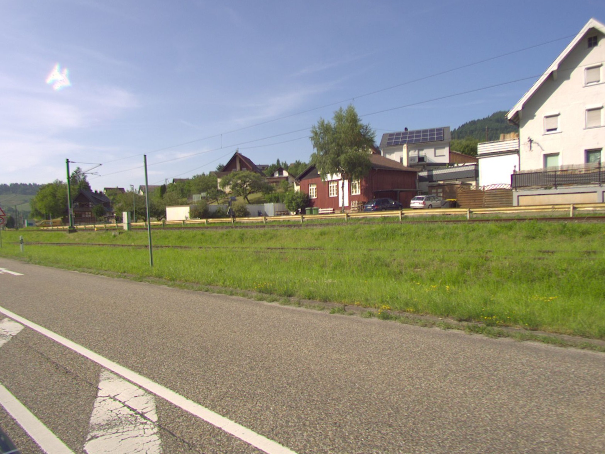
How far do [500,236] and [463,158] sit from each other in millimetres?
66967

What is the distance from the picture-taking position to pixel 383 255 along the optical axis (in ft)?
35.5

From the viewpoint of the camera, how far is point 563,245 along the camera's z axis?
37.8 ft

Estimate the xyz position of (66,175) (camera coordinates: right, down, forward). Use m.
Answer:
(-25.22, -5.34, 39.99)

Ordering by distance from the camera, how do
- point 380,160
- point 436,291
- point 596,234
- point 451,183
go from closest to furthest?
1. point 436,291
2. point 596,234
3. point 451,183
4. point 380,160

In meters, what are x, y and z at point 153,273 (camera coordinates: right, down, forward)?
(-4.51, 1.37, 11.46)

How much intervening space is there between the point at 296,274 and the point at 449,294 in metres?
4.13

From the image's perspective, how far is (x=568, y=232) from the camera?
1231 centimetres

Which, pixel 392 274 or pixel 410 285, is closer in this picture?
pixel 410 285

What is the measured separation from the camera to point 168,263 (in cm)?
1407

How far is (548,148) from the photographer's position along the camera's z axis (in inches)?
1102

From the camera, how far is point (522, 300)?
6421 millimetres

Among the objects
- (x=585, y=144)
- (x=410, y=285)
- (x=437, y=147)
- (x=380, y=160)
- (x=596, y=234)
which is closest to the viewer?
(x=410, y=285)

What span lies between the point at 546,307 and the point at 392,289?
2.55 metres

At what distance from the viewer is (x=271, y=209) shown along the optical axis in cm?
6106

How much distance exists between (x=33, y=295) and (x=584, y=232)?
50.8 ft

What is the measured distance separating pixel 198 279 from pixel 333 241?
860 cm

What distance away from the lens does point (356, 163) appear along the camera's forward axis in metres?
39.4

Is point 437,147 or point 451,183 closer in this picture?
point 451,183

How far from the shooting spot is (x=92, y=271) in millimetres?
13560

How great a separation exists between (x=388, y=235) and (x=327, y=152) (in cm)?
2568

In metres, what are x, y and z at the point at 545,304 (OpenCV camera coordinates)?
(3.67, 1.14, 6.02)

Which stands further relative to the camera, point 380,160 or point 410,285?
point 380,160
